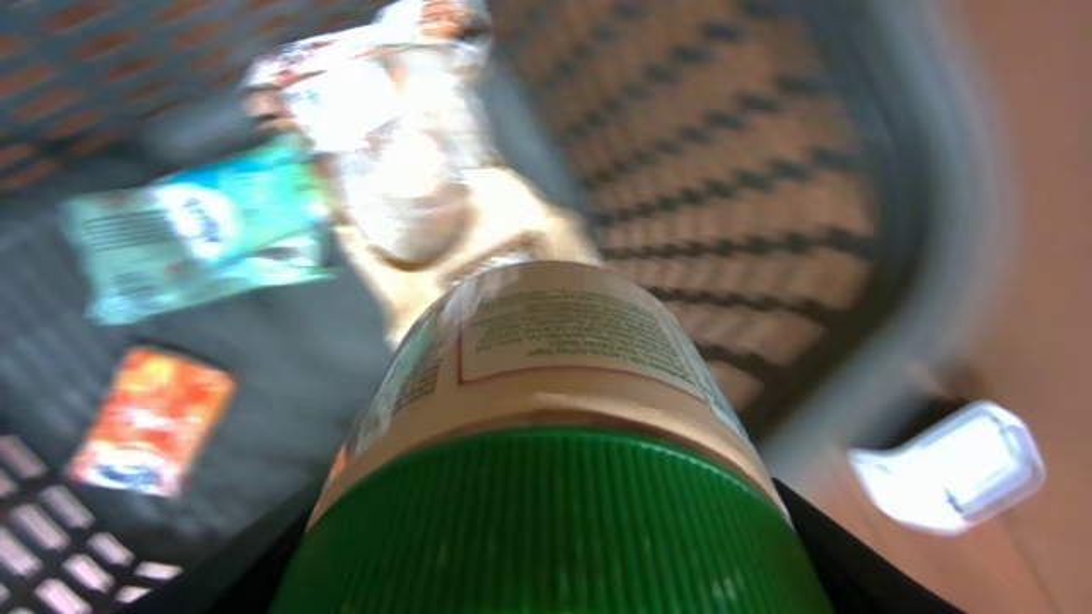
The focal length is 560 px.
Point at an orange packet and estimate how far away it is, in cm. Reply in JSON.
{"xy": [168, 398], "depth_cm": 30.3}
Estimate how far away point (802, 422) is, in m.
0.179
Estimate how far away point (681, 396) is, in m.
0.070
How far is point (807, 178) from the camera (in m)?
0.244
